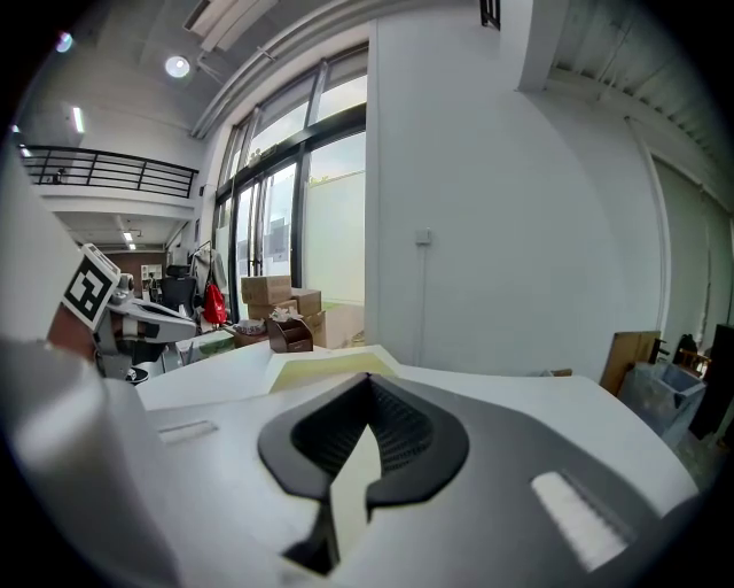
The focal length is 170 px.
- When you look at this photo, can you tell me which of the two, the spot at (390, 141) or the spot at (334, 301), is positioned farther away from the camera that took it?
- Probably the spot at (334, 301).
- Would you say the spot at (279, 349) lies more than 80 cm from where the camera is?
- Nope
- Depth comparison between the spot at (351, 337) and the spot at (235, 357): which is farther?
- The spot at (351, 337) is further away.
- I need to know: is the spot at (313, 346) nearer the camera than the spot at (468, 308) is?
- Yep
